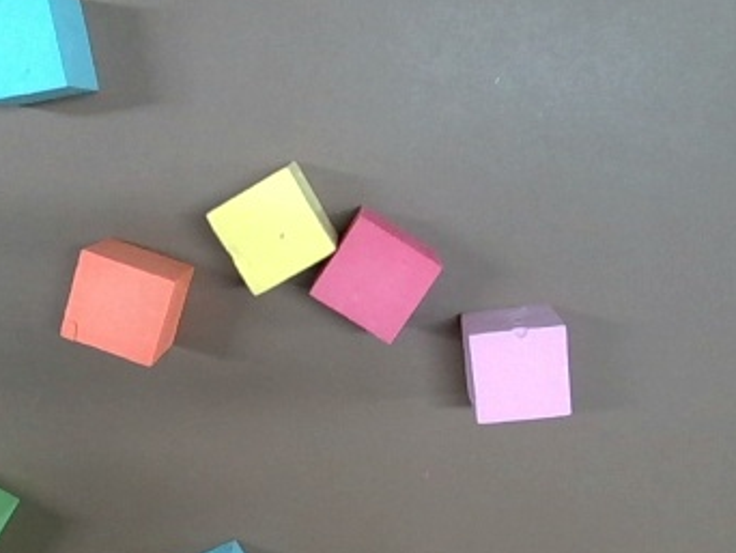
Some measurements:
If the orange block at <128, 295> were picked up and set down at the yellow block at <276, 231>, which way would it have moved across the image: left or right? right
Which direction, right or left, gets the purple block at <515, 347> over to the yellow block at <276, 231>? left
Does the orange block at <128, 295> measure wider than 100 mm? No
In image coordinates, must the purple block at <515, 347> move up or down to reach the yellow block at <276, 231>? up
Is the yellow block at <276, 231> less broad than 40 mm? No
